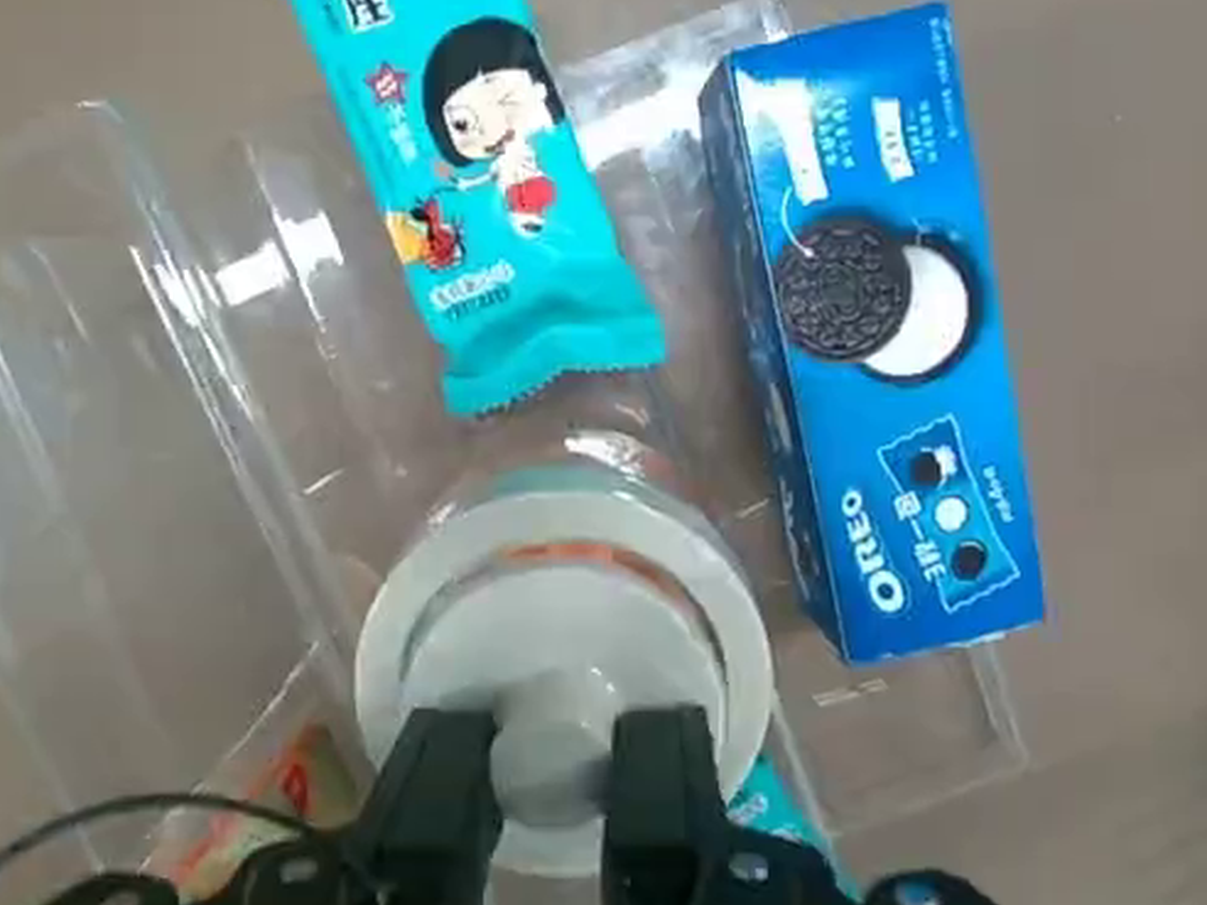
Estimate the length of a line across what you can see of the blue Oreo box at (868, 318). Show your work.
Real span ≈ 17.3 cm
Edges: (817, 32), (927, 648)
Apparent span = √((927 - 817)² + (648 - 32)²) = 626 px
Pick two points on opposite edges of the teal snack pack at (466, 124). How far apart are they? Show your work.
Real span ≈ 4.5 cm
Edges: (360, 162), (557, 92)
Apparent span = √((557 - 360)² + (162 - 92)²) = 209 px
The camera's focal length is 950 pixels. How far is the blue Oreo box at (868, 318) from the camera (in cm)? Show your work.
Depth = focal length × real span / apparent span = 950 × 17.3 / 626 = 26.3 cm
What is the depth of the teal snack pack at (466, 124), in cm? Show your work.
Depth = focal length × real span / apparent span = 950 × 4.5 / 209 = 20.5 cm
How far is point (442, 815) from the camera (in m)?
0.117
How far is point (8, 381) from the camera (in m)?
0.330
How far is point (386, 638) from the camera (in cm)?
17.4
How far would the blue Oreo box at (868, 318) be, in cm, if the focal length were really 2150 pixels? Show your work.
Depth = focal length × real span / apparent span = 2150 × 17.3 / 626 = 59.4 cm
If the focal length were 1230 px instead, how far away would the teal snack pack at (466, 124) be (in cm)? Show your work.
Depth = focal length × real span / apparent span = 1230 × 4.5 / 209 = 26.5 cm
